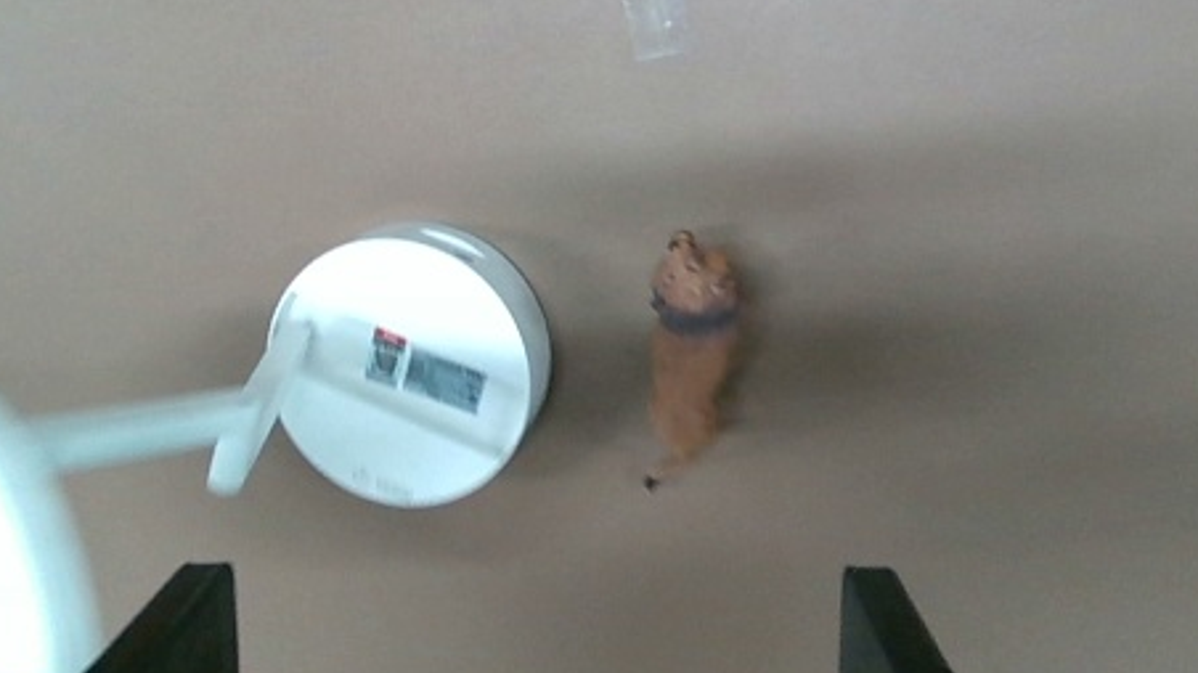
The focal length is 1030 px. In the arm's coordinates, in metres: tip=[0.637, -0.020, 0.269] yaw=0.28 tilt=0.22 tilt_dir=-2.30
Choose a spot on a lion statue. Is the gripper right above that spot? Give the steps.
Lion statue: at (690, 356)
Spot straight below the gripper: (685, 260)
Gap right in the image ≈ 0.000 m
Gap up in the image ≈ -0.040 m
Image right, in the arm's axes = (cos(yaw), sin(yaw)) = (cos(0.28), sin(0.28)) = (0.961, 0.276)
Image up, in the arm's axes = (-sin(yaw), cos(yaw)) = (-0.276, 0.961)
Move = gap right * image right + gap up * image up = 0.000 * (0.961, 0.276) + (-0.040) * (-0.276, 0.961) = (0.011, -0.038) m
Goal = tip + move = (0.637, -0.020) + (0.011, -0.038) = (0.648, -0.058) m
Length of the move = sqrt(0.011^2 + (-0.038)^2) = 0.040 m
Lined up (within 0.02 m)? 0.040 >= 0.02, so no
